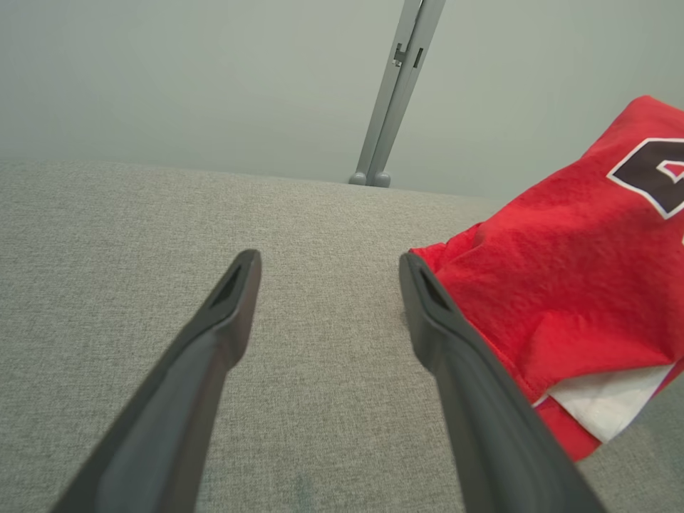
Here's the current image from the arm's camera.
**Camera-wise, point (x=454, y=404) or point (x=334, y=449), which is closer?**
Point (x=454, y=404) is closer.

**Camera-wise, point (x=427, y=23) or point (x=209, y=484), which is closer?**
Point (x=209, y=484) is closer.

**Camera-wise, point (x=43, y=225) or point (x=240, y=425), which is closer?**
Point (x=240, y=425) is closer.

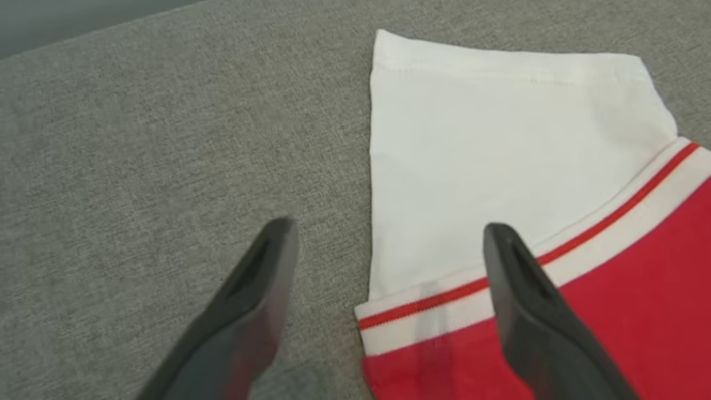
**Camera-wise, point (x=234, y=160) or point (x=166, y=315), which is closer?**
Point (x=166, y=315) is closer.

